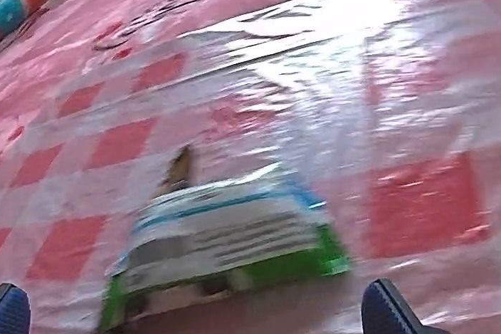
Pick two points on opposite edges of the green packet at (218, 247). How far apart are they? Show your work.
Real span ≈ 11.3 cm
Edges: (102, 295), (324, 204)
Apparent span = √((324 - 102)² + (295 - 204)²) = 240 px
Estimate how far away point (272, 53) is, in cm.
36.2
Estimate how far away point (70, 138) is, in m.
0.428
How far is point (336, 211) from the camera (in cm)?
20.7
